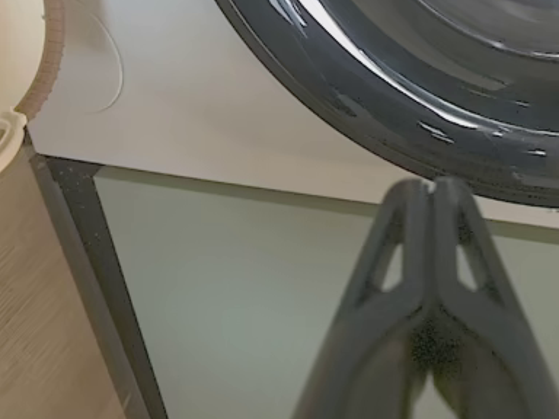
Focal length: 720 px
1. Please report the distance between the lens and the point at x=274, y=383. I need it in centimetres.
78.2 centimetres
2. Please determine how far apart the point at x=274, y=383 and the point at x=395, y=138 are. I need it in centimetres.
38.7 centimetres
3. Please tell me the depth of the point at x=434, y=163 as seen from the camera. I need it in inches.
18.6 inches
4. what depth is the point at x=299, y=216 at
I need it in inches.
24.1 inches
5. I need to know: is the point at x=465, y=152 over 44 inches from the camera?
nope
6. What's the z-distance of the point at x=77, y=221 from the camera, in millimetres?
757 millimetres
